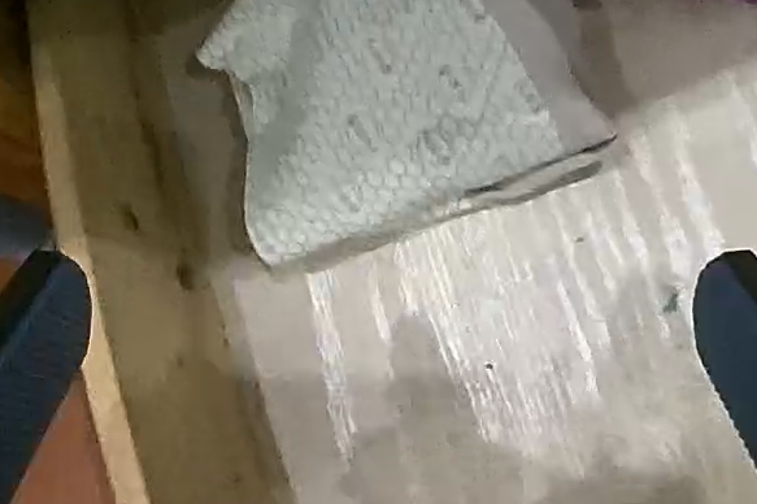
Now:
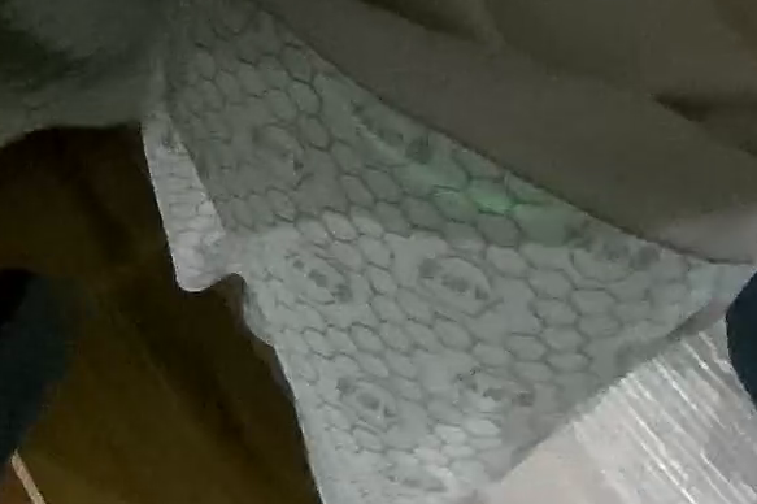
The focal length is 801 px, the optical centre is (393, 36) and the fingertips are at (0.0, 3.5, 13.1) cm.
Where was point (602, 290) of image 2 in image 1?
[515, 114]
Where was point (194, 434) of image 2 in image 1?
[145, 154]
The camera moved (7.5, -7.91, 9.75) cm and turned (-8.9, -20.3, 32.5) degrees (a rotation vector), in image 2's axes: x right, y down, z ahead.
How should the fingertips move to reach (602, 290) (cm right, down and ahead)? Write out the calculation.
Match in image 1: (515, 114)
Lens distortion: noticeable, but triangulation still works here
Corrected for the turn = (515, 114) rotated by (8.9, 20.3, -32.5) degrees = (812, -178)
Parallax in y = -178 − 290 = -468 px
Pixels from centre = -178 − 36 = -214 px
Depth = (focal length × move down − pixels from centre × move ahead) / parallax = (801 × (-7.91) − (-214) × 9.75) / (-468) = (-6335.91 − (-2086.5)) / (-468) = -4249.41 / (-468) = 9.1 cm
Right of the camera ≈ 2.5 cm
Down from the camera ≈ 3.1 cm
From the fingertips = (right, down, depth) − fingertips = (2.5, 3.1, 9.1) − (0.0, 3.5, 13.1) = (2.5, -0.4, -4.0) cm
Between the fingers? maybe
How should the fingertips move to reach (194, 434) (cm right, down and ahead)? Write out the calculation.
Match in image 1: (145, 154)
Lens distortion: too large to triangulate
Depth by eye ≈ 16.4 cm
Right of the camera ≈ -4.6 cm
Down from the camera ≈ 9.2 cm
From the fingertips = (right, down, depth) − fingertips = (-4.6, 9.2, 16.4) − (0.0, 3.5, 13.1) = (-4.6, 5.7, 3.3) cm
Between the fingers? no
